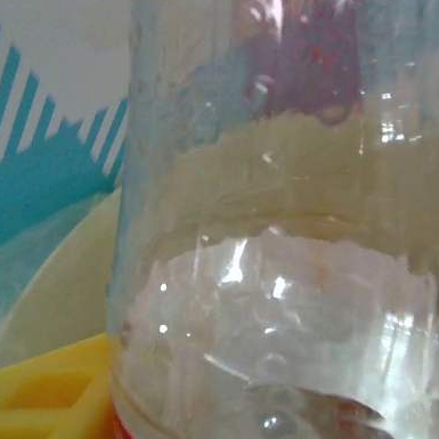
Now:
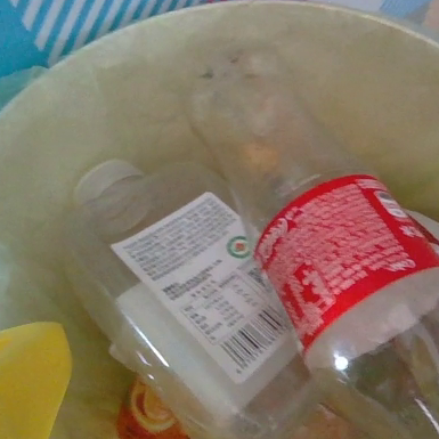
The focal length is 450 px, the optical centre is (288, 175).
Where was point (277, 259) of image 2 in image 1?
moved
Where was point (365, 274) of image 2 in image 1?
moved
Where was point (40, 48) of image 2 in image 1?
[106, 174]
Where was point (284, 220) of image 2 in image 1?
moved
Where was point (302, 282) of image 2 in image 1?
moved
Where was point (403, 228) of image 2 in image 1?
moved
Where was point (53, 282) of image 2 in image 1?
hidden
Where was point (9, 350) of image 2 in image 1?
on the gripper
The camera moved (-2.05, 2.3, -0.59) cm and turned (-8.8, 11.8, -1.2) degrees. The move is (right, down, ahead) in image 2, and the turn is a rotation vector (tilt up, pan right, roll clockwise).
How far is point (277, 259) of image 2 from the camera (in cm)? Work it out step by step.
Same point in image 1: it moved, so can't triangulate
Depth by eye ≈ 17.4 cm
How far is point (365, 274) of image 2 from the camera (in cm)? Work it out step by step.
Same point in image 1: it moved, so can't triangulate
Depth by eye ≈ 15.0 cm
